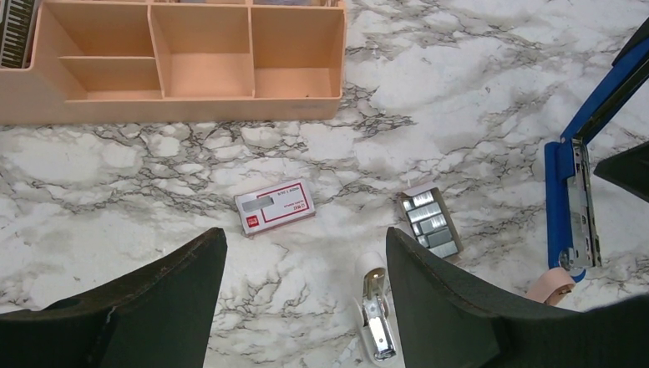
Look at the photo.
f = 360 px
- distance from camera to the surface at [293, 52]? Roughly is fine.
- 0.37 meters.
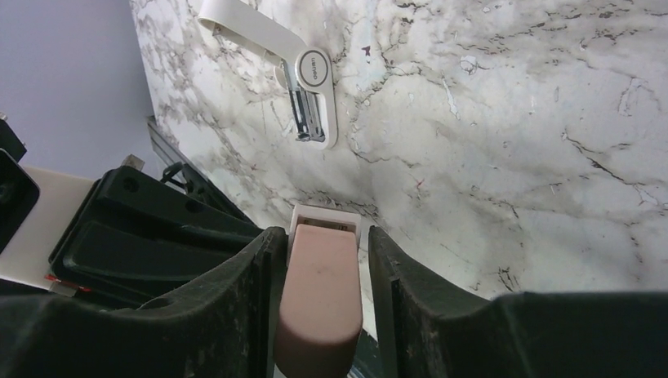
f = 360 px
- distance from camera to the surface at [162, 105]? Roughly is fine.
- 0.56 meters.
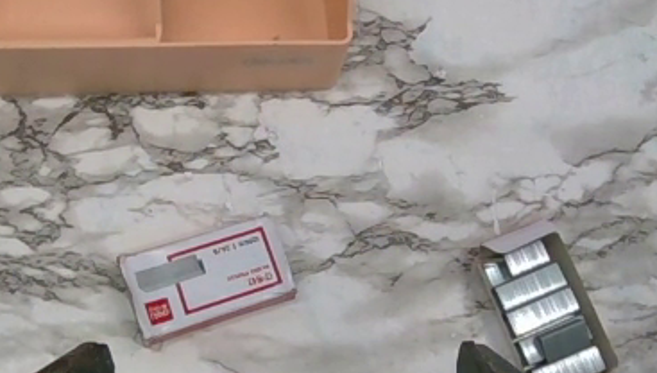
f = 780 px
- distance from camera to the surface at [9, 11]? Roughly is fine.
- 0.35 meters.
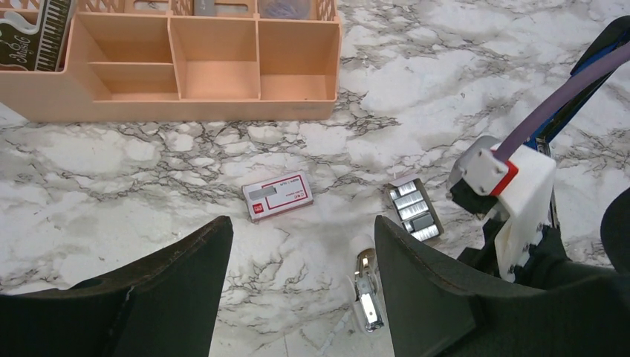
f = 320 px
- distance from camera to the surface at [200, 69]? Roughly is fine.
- 0.36 meters.
